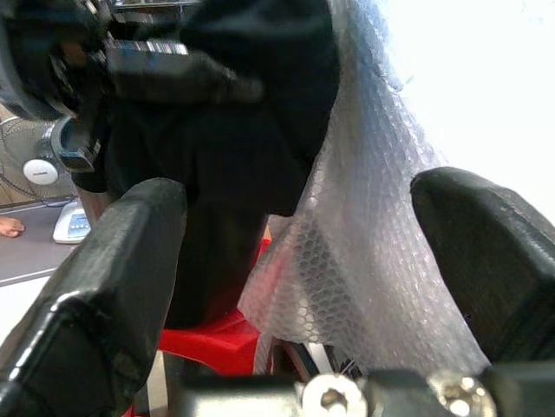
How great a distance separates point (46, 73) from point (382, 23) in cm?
15.3

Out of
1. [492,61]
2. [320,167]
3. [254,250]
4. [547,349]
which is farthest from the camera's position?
[254,250]

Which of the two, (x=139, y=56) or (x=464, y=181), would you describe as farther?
(x=139, y=56)

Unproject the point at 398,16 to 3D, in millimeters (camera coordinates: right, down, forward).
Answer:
(53, -81, 152)

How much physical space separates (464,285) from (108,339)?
0.073 m

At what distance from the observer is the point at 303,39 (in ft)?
0.589

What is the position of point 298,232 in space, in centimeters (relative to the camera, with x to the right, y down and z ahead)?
(1.7, 2.2, 27.3)

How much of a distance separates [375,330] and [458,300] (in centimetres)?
17.5

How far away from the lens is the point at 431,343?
0.603 ft

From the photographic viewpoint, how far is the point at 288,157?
0.237m

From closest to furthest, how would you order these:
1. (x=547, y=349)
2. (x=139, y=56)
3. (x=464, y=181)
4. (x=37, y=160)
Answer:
(x=547, y=349)
(x=464, y=181)
(x=139, y=56)
(x=37, y=160)

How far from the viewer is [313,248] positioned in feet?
0.912

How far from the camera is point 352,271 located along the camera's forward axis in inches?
10.32

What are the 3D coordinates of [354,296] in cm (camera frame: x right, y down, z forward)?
(5.8, 7.0, 26.4)

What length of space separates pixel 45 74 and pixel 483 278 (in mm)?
183

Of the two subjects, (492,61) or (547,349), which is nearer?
(547,349)

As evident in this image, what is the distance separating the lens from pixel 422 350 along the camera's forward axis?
192mm

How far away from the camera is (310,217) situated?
260 mm

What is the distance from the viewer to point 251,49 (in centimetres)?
17.5

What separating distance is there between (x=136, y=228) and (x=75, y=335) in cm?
2.1

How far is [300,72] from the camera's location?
191 millimetres

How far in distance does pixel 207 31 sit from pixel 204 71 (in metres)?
0.018

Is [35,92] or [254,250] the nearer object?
[35,92]
